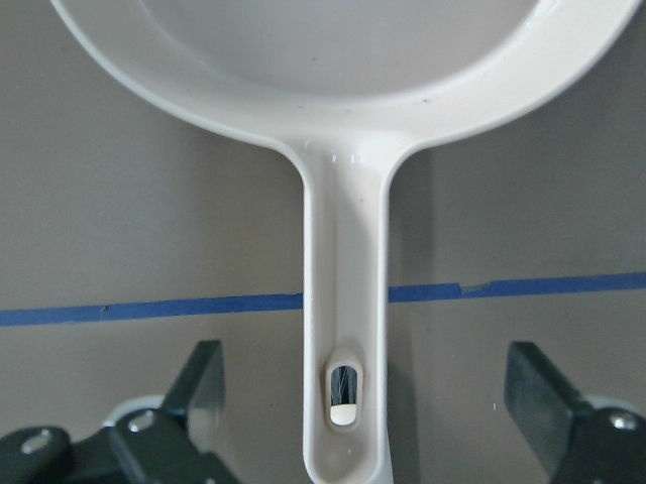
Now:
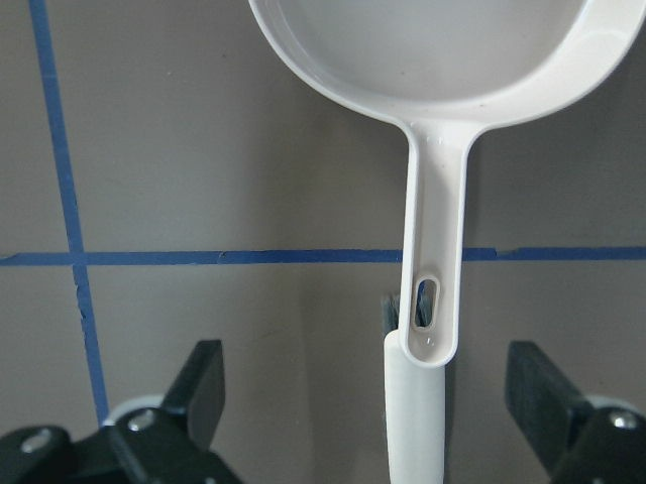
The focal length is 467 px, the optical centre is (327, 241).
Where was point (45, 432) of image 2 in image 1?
on the gripper
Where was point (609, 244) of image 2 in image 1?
[610, 270]
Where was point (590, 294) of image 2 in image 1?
[587, 334]
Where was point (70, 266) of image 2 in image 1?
out of view
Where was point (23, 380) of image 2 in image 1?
out of view
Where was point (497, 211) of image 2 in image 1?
[459, 236]
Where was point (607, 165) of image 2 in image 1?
[608, 168]
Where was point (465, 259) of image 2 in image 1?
[422, 299]
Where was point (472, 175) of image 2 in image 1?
[424, 192]
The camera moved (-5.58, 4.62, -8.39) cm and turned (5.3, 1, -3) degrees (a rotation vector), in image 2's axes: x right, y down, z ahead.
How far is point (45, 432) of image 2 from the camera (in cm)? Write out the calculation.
Same point in image 1: it moves with the camera, so can't triangulate
Depth ≈ 9.2 cm
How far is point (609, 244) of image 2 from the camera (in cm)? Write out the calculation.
Same point in image 1: (610, 270)
Lens distortion: small
Without the rotation = (610, 270) rotated by (-5.3, -1, 3) degrees = (599, 328)
Disparity in y = 328 - 244 = 84 px
Pixels from centre = 328 - 241 = 87 px
Depth = (focal length · move down - pixels from centre · move ahead) / disparity = (467 · 4.62 - 87 · (-8.39)) / 84 = (2157.54 - (-729.93)) / 84 = 2887.47 / 84 = 34.4 cm
